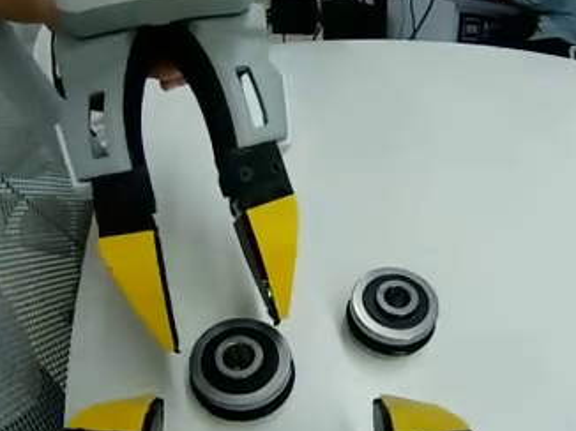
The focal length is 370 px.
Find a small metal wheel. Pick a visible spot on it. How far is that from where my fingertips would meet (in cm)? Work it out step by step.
Where the fingertips would meet: at (269, 395), depth ≈ 12.5 cm
Small metal wheel: at (242, 370), depth ≈ 13.5 cm
Forward = object depth - fingertip depth = 13.5 - 12.5 = 1.0 cm
Right of the fingertips ≈ -1.0 cm
Down from the fingertips ≈ -0.6 cm
Straight-line distance = √(forward² + right² + down²) = √(1.0² + (-1.0)² + (-0.6)²) = 1.5 cm
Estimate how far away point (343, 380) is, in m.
0.147
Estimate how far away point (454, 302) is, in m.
0.171
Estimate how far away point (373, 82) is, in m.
0.408
